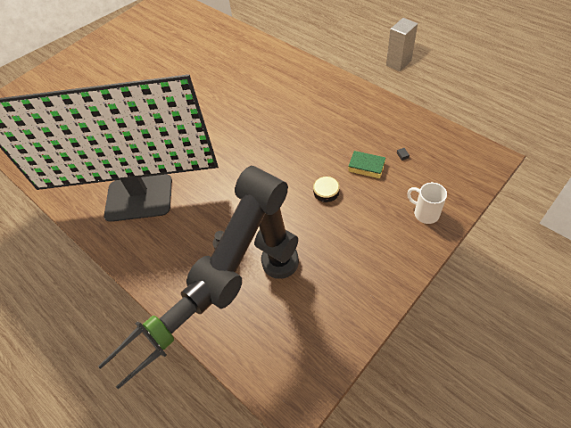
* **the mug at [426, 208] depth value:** 4 feet
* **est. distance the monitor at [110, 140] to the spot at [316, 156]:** 2 feet
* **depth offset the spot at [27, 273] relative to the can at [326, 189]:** 3 feet
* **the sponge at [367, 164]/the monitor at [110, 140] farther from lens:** the sponge
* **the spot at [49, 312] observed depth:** 8 feet
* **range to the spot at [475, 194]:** 5 feet
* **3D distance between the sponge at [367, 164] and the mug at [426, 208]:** 1 foot
